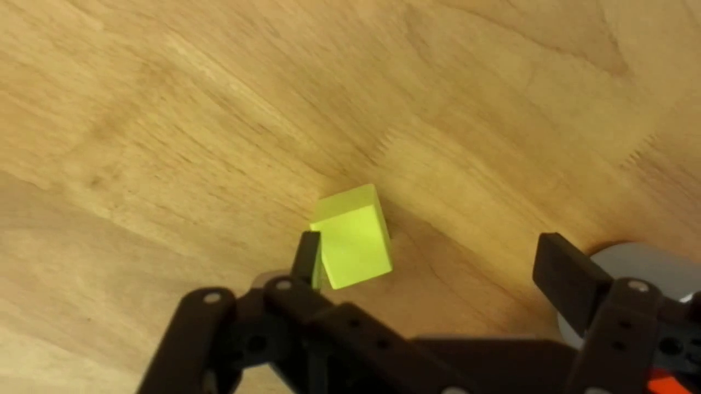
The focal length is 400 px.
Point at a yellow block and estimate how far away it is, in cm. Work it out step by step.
Position in the image: (356, 241)
Endpoints: (338, 194), (366, 280)
Apparent size = sqrt((366 - 338)^2 + (280 - 194)^2) = 90 px
Physical size ≈ 4.1 cm
Depth = focal length * physical size / apparent size = 400 * 4.1 / 90 = 18.2 cm
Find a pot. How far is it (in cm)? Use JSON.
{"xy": [641, 262], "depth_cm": 20.4}
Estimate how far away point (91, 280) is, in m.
0.19
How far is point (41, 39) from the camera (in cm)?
15.5
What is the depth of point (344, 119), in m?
0.18
